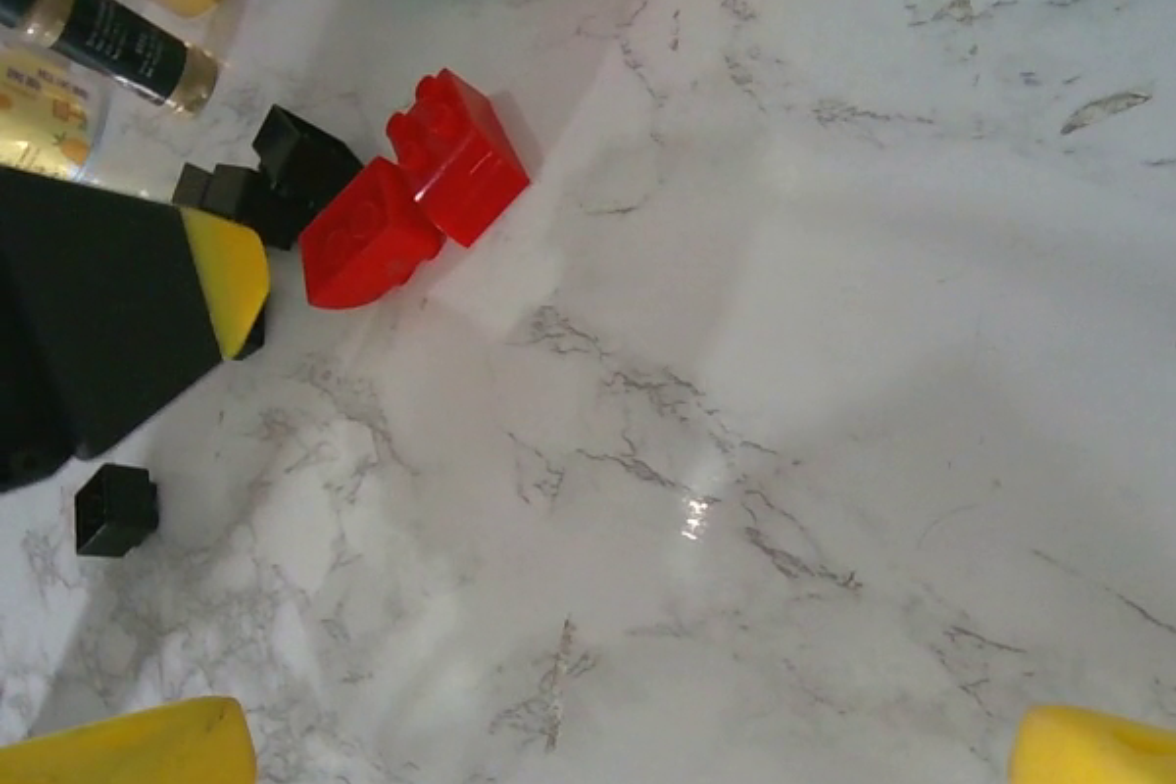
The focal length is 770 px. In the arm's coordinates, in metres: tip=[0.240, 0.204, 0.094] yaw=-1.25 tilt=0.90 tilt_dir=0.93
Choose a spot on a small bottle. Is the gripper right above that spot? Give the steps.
Small bottle: at (53, 8)
Where the gripper would land: (866, 708)
Error right in the picture: about -0.323 m
Error up in the picture: about 0.296 m
Picture right, in the arm's axes = (cos(yaw), sin(yaw)) = (cos(-1.25), sin(-1.25)) = (0.315, -0.949)
Picture up, in the arm's axes = (-sin(yaw), cos(yaw)) = (0.949, 0.315)
Move = error right * picture right + error up * picture up = -0.323 * (0.315, -0.949) + 0.296 * (0.949, 0.315) = (0.179, 0.400) m
Target = tip + move = (0.240, 0.204) + (0.179, 0.400) = (0.419, 0.604) m
Distance to move = sqrt(0.179^2 + 0.400^2) = 0.438 m
Lined up (within 0.02 m)? 0.438 >= 0.02, so no
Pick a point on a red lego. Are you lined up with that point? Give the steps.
Red lego: at (463, 169)
Where the gripper would land: (866, 708)
Error right in the picture: about -0.106 m
Error up in the picture: about 0.156 m
Picture right, in the arm's axes = (cos(yaw), sin(yaw)) = (cos(-1.25), sin(-1.25)) = (0.315, -0.949)
Picture up, in the arm's axes = (-sin(yaw), cos(yaw)) = (0.949, 0.315)
Move = error right * picture right + error up * picture up = -0.106 * (0.315, -0.949) + 0.156 * (0.949, 0.315) = (0.115, 0.150) m
Target = tip + move = (0.240, 0.204) + (0.115, 0.150) = (0.355, 0.354) m
Distance to move = sqrt(0.115^2 + 0.150^2) = 0.189 m
Lined up (within 0.02 m)? 0.189 >= 0.02, so no
